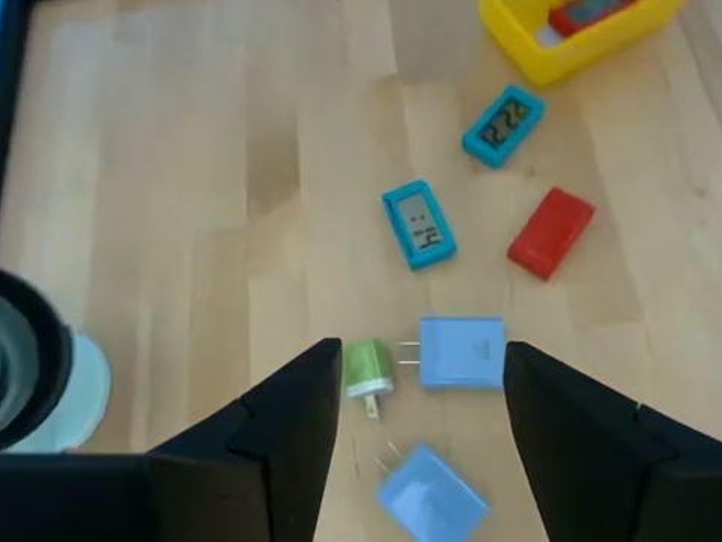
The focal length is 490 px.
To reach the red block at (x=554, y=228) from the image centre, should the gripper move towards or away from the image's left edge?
Away from.
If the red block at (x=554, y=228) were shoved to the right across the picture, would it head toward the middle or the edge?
The edge.
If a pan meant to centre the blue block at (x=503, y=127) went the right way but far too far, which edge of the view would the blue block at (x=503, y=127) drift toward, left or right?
Left.
